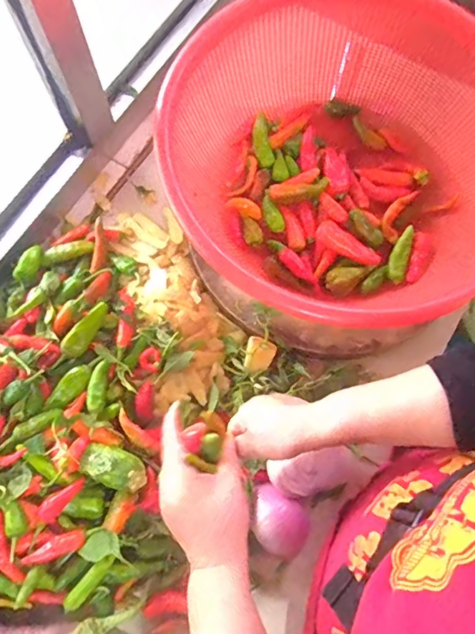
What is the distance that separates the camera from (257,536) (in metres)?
0.56

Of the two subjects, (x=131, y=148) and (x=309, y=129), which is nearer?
(x=309, y=129)

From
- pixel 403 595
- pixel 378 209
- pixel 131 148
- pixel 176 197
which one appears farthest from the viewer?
pixel 131 148

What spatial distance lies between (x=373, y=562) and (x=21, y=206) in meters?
0.63

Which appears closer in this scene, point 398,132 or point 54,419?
point 54,419

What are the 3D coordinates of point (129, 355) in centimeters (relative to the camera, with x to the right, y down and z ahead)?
(-13.1, 4.6, 59.6)

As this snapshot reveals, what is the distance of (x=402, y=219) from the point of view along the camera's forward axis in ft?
2.14

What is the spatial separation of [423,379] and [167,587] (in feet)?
1.20

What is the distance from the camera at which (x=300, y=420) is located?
460 millimetres

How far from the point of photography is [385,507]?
1.325ft

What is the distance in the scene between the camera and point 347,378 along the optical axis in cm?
64.5

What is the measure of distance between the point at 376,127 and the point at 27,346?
567 mm

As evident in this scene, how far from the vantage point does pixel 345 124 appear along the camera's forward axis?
69.0cm

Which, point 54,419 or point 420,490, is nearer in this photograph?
point 420,490

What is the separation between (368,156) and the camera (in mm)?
689

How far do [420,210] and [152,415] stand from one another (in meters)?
0.43

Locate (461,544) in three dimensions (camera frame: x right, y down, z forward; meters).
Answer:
(0.121, 0.123, 0.266)

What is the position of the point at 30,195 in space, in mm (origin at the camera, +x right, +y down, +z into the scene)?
(-298, -174, 706)

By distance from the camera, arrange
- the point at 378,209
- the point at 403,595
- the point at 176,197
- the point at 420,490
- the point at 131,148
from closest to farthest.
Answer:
the point at 403,595
the point at 420,490
the point at 176,197
the point at 378,209
the point at 131,148

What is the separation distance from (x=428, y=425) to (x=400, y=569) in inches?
6.27

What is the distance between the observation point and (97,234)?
0.66m

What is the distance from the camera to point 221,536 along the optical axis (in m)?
0.41

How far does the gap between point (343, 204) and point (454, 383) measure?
31.1 cm
